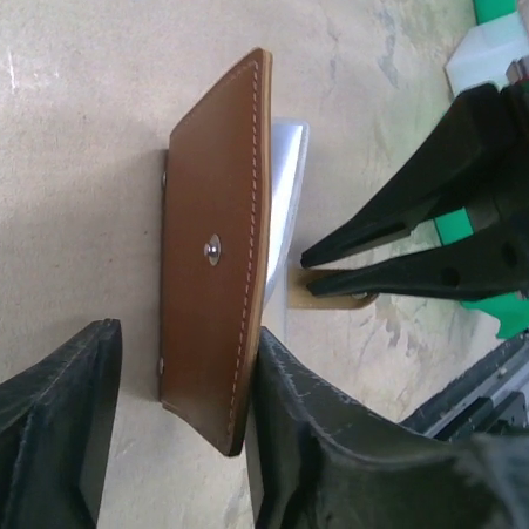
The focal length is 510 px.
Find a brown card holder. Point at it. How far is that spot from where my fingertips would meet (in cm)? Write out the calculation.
Where the fingertips would meet: at (179, 333), depth ≈ 14.8 cm
Brown card holder: at (217, 189), depth ≈ 14.7 cm
Ahead = object depth - fingertip depth = 14.7 - 14.8 = -0.1 cm
Right of the fingertips ≈ 1.1 cm
Down from the fingertips ≈ -4.2 cm
Total distance = sqrt(ahead^2 + right^2 + down^2) = sqrt((-0.1)^2 + 1.1^2 + (-4.2)^2) = 4.3 cm
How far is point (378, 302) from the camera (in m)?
0.331
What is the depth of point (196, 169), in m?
0.165
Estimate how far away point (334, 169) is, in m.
0.304
